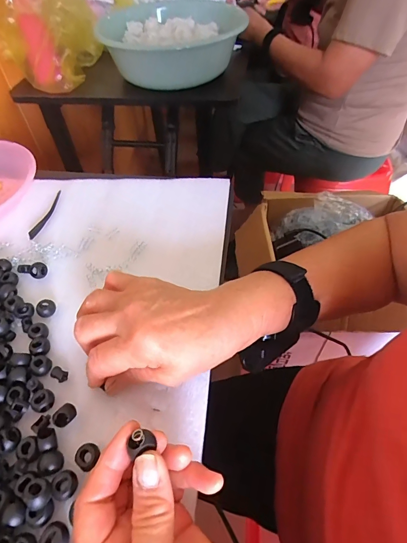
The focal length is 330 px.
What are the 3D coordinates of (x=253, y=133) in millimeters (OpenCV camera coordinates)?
(156, -438, 1038)

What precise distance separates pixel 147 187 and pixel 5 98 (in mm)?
476

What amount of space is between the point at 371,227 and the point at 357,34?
24.67 inches

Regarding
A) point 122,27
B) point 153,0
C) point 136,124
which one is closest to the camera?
point 122,27

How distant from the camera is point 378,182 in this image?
1.016 meters

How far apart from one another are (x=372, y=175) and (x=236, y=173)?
0.456 meters

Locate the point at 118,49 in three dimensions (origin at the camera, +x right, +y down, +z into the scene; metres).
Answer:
(-0.150, -0.393, 0.565)

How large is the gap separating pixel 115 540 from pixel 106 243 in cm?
27.5

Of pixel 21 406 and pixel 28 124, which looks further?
pixel 28 124

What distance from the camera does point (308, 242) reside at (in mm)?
664

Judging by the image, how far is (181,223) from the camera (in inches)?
15.82

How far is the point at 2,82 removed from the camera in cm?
65.0

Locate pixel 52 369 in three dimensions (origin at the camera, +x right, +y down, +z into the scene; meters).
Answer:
(-0.132, 0.085, 0.287)

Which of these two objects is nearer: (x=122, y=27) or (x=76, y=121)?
(x=122, y=27)

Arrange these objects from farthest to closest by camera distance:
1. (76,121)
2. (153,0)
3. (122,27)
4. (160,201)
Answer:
(76,121) → (153,0) → (122,27) → (160,201)

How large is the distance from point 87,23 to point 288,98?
0.617 metres

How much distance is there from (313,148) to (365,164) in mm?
147

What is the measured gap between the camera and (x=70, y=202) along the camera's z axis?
430 mm

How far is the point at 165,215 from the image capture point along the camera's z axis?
0.406 m

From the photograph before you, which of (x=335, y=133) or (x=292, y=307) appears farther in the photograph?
(x=335, y=133)

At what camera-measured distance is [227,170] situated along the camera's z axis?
123.0 cm

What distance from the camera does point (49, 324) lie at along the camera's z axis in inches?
12.57

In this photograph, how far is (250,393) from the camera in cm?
52.3
